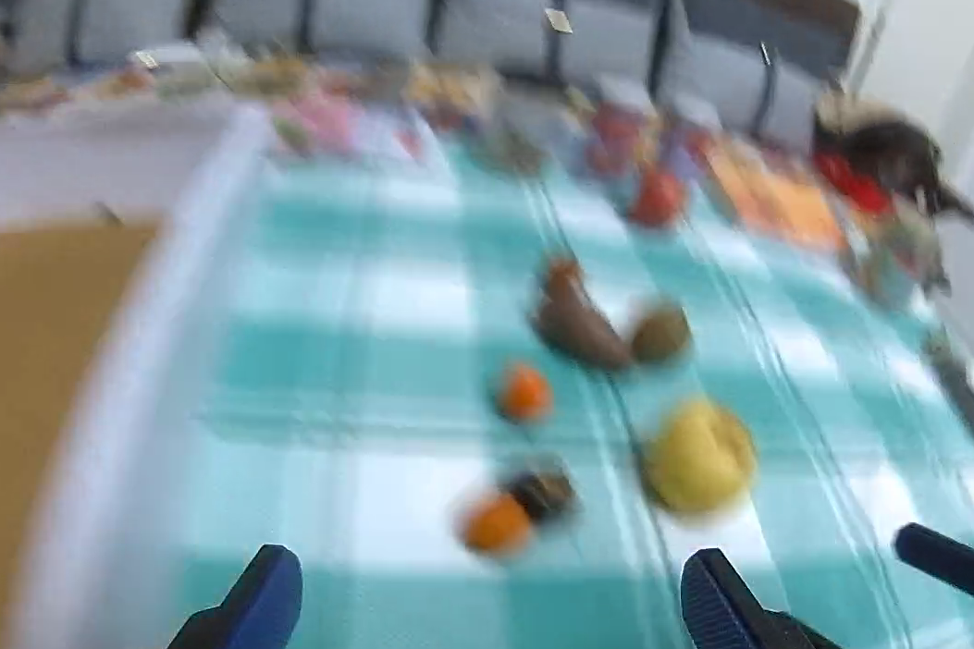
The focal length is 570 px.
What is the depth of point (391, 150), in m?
0.533
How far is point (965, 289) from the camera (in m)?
1.633
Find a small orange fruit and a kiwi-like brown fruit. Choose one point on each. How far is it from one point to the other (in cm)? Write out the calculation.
Small orange fruit: pixel (525, 393), depth ≈ 32.6 cm
Kiwi-like brown fruit: pixel (662, 336), depth ≈ 38.2 cm
Gap in the image plane ≈ 10.8 cm
Depth gap = 38.2 − 32.6 = 5.6 cm
Distance = √(gap in the image plane² + depth gap²) = √(10.8² + 5.6²) = 12.2 cm
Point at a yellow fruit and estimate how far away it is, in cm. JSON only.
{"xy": [699, 460], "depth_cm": 29.1}
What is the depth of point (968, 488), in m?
0.392
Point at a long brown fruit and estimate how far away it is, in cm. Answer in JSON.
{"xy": [579, 322], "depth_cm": 37.4}
